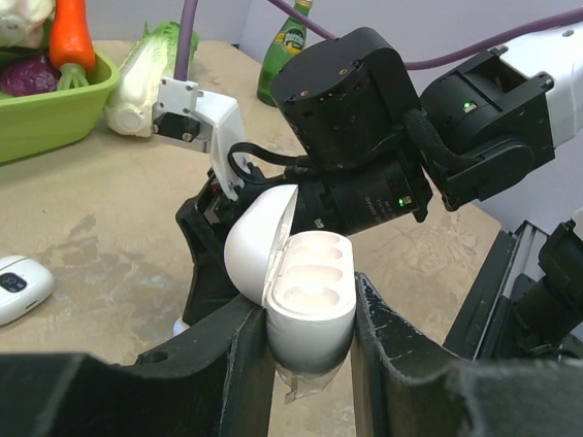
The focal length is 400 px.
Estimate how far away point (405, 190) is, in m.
0.248
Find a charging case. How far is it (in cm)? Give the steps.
Pixel: (296, 275)
Opposite edges: (256, 199), (344, 357)
Apparent size = sqrt((344 - 256)^2 + (357 - 199)^2) = 181 px
Physical size ≈ 5.5 cm
Depth = focal length * physical size / apparent size = 400 * 5.5 / 181 = 12.2 cm
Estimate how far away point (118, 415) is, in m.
0.040
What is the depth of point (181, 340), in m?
0.082
